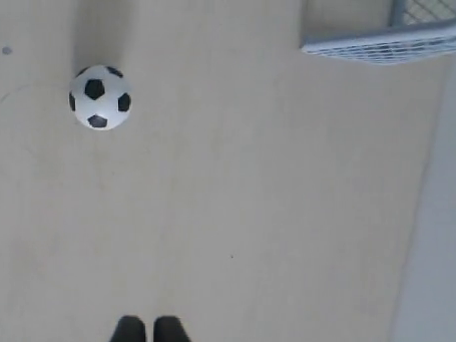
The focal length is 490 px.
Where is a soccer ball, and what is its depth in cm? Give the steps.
Pixel: (100, 90)
Opposite edges: (100, 65), (100, 129)
Span in pixels = 129 - 65 = 64 px
True span ~ 3.4 cm
Distance = focal length * true span / span in pixels = 490 * 3.4 / 64 = 26.0 cm
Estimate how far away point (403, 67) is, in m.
0.405
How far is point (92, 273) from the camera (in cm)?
31.3
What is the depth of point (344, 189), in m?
0.400
